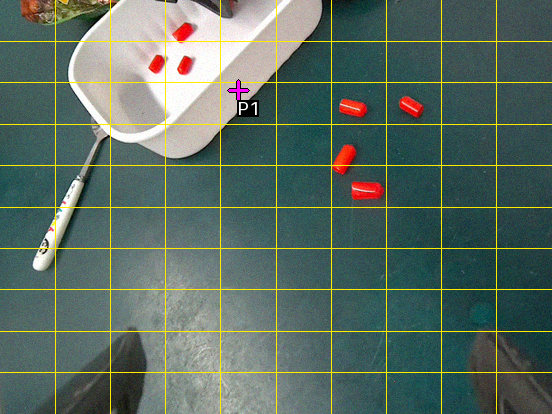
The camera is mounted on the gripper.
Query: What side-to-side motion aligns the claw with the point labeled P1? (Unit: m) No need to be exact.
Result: left 0.06 m
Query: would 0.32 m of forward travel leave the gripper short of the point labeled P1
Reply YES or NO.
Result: NO
